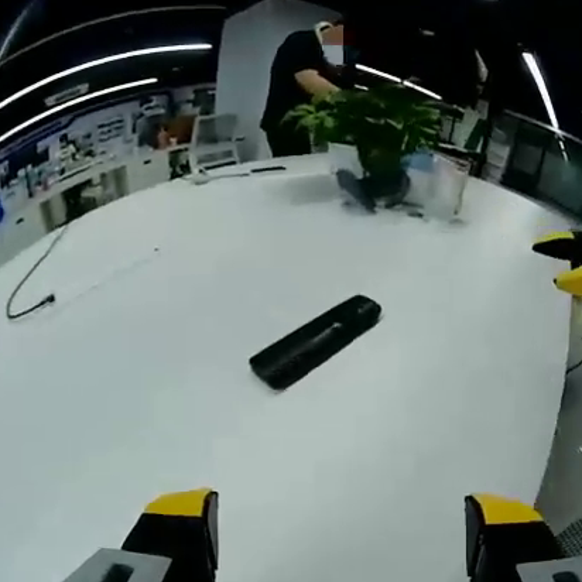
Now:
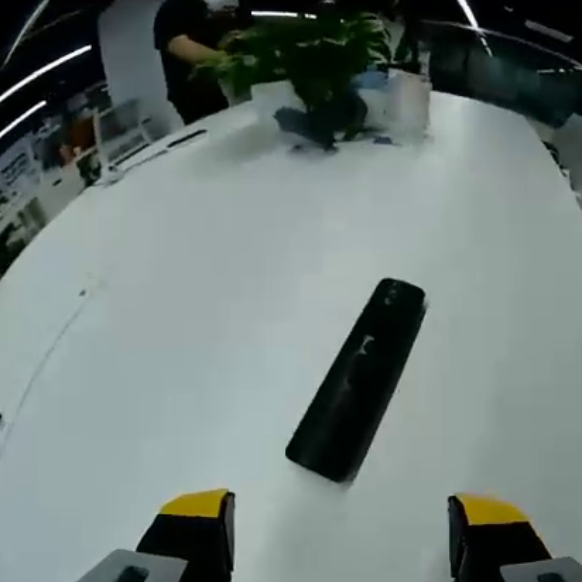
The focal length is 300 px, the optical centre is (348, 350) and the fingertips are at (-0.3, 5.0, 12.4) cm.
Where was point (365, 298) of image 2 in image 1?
[341, 300]
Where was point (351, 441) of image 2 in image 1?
[292, 367]
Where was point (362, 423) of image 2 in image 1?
[305, 363]
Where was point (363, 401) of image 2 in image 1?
[311, 354]
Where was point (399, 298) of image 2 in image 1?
[367, 310]
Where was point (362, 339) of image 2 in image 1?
[332, 323]
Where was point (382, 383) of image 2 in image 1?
[326, 349]
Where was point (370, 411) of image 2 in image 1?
[312, 360]
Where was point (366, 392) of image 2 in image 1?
[315, 347]
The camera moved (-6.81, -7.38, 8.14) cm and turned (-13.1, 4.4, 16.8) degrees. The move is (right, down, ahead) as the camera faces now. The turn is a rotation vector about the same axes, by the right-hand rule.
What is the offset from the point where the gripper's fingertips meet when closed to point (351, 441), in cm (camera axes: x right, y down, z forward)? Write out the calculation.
In image 1: (292, 367)
Lens distortion: small
With the camera's turn undone = (292, 367) rotated by (13.1, -4.4, -16.8) degrees = (265, 318)
Disparity in y = 318 - 441 = -123 px
Pixels from centre = 318 - 350 = -32 px
Depth = (focal length * move down - pixels from centre * move ahead) / disparity = (300 * (-7.38) - (-32) * 8.14) / (-123) = (-2214 - (-260.48)) / (-123) = -1953.52 / (-123) = 15.9 cm
Right of the camera ≈ 0.1 cm
Down from the camera ≈ 5.0 cm
Offset = (right, down, depth) - fingertips = (0.1, 5.0, 15.9) - (-0.3, 5.0, 12.4) = (0.4, 0.0, 3.5) cm
Is that point where the fingertips would close? no
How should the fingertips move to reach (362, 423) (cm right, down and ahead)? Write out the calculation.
In image 1: (305, 363)
Lens distortion: small
With the camera's turn undone = (305, 363) rotated by (13.1, -4.4, -16.8) degrees = (276, 310)
Disparity in y = 310 - 423 = -113 px
Pixels from centre = 310 - 350 = -40 px
Depth = (focal length * move down - pixels from centre * move ahead) / disparity = (300 * (-7.38) - (-40) * 8.14) / (-113) = (-2214 - (-325.6)) / (-113) = -1888.4 / (-113) = 16.7 cm
Right of the camera = (x - centre x) * depth / focal length = (362 - 348) * 16.7 / 300 = 0.8 cm
Down from the camera = (y - centre y) * depth / focal length = (423 - 350) * 16.7 / 300 = 4.1 cm
Offset = (right, down, depth) - fingertips = (0.8, 4.1, 16.7) - (-0.3, 5.0, 12.4) = (1.1, -0.9, 4.3) cm
Is that point where the fingertips would close? no
